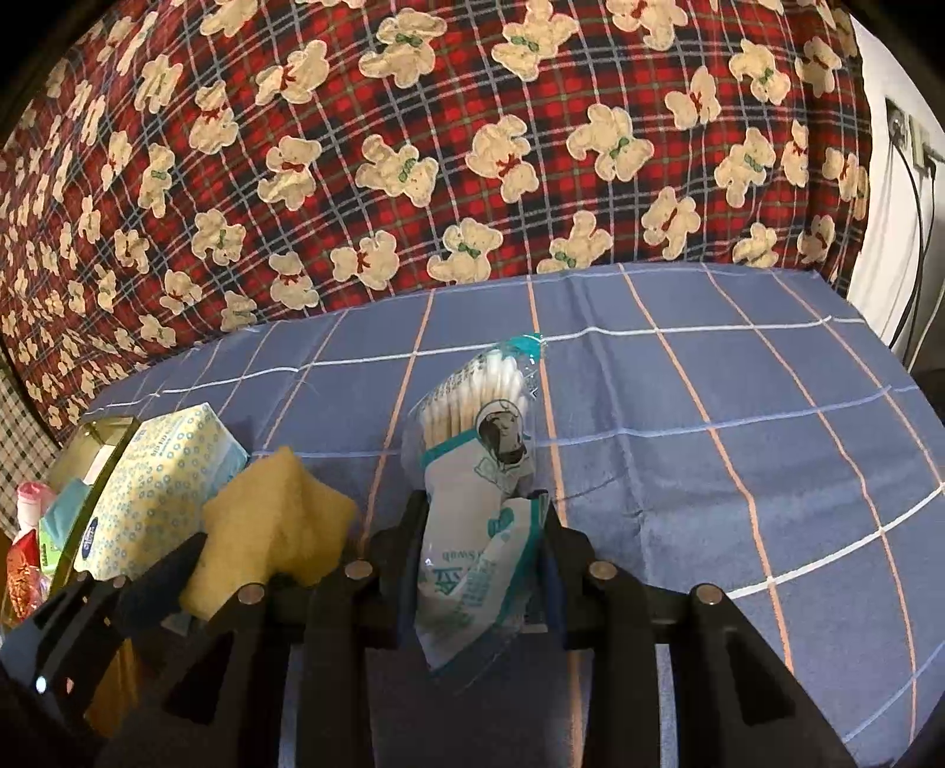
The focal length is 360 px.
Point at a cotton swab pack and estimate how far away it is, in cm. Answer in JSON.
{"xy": [467, 436], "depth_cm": 10.3}
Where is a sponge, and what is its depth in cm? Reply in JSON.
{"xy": [273, 518], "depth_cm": 9.8}
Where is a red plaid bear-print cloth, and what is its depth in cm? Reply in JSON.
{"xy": [211, 169], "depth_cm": 21.5}
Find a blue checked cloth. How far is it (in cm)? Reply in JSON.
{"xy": [730, 430], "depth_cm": 15.9}
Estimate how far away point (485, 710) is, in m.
0.10
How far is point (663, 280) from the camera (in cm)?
27.7
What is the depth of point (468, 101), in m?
0.21
